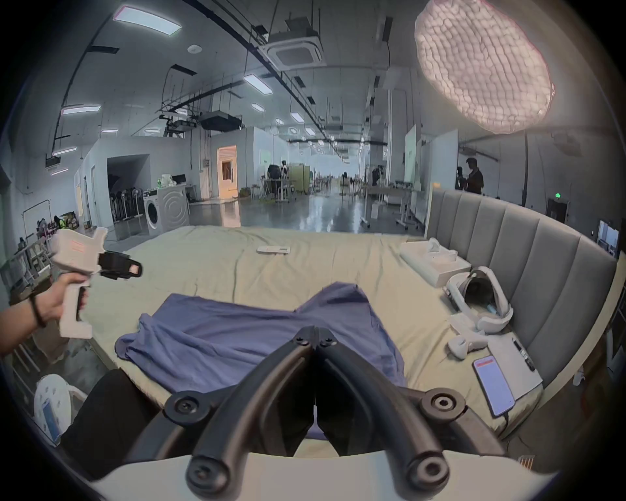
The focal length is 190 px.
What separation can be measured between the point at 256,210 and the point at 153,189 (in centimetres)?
273.0

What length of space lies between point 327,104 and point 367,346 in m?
8.288

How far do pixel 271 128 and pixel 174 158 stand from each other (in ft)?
13.746

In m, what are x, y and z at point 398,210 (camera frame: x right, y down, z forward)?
(2.521, -1.172, 4.999)

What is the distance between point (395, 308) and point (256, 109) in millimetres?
8522

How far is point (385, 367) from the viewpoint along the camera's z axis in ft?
1.011

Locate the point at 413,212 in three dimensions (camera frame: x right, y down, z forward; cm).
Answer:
(262.0, -98.7, 430.5)

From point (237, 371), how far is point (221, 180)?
326.80 inches

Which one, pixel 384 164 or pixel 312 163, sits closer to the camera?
pixel 384 164

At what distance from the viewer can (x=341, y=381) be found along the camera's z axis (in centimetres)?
6.4

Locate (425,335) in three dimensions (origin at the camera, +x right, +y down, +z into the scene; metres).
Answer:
(0.289, 0.217, 0.386)

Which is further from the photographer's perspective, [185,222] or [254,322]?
[185,222]

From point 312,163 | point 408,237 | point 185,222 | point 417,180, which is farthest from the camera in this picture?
point 312,163

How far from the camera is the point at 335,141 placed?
6.311 meters

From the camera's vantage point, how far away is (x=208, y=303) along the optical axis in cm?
48.9

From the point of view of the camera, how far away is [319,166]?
6.731 m

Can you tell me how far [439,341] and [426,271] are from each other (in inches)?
13.30

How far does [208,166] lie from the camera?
6704 mm

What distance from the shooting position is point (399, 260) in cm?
79.2

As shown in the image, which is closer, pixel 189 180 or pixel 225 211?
pixel 225 211

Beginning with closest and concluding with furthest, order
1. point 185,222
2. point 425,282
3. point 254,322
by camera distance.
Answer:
point 254,322 < point 425,282 < point 185,222

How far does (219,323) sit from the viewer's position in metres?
0.419

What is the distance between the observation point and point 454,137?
71.36 inches
